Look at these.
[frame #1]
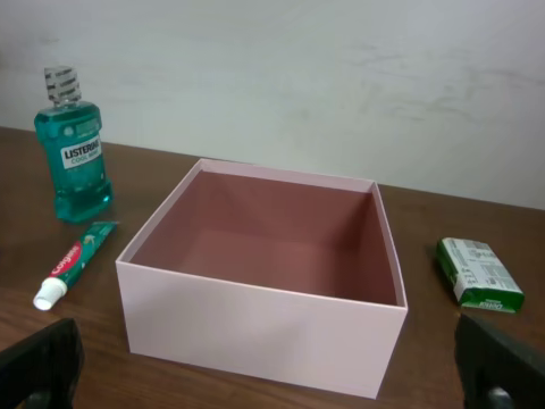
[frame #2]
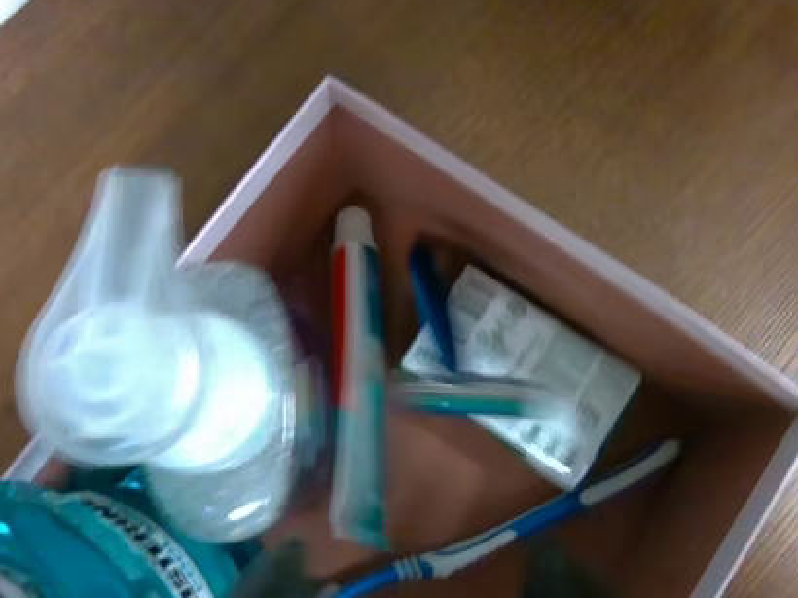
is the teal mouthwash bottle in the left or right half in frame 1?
left
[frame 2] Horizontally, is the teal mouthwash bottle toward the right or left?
left
